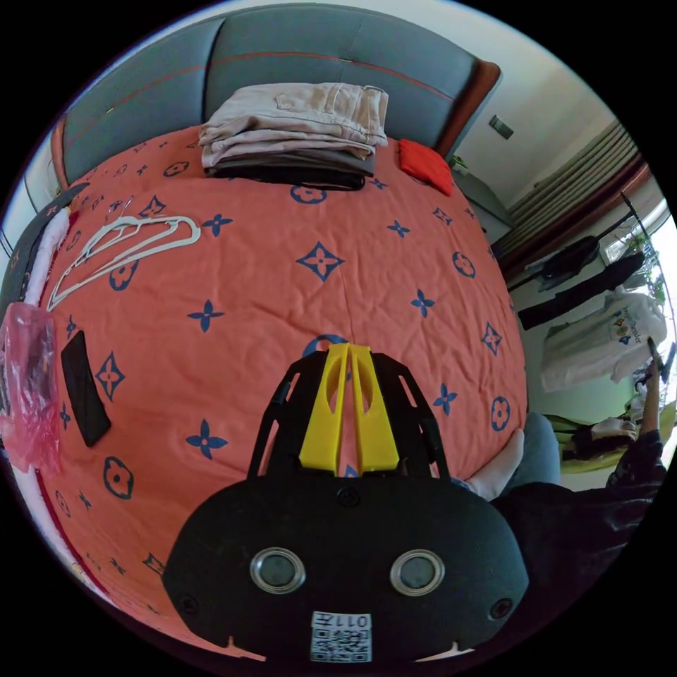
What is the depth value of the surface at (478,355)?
14.5 inches.
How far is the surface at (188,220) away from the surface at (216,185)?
4.8 inches.
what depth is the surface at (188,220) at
10.6 inches.
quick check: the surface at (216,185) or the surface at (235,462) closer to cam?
The surface at (235,462).
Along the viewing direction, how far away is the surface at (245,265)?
11.4 inches.
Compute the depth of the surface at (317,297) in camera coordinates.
12.2 inches.
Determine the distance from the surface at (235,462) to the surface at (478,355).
18.8 inches.
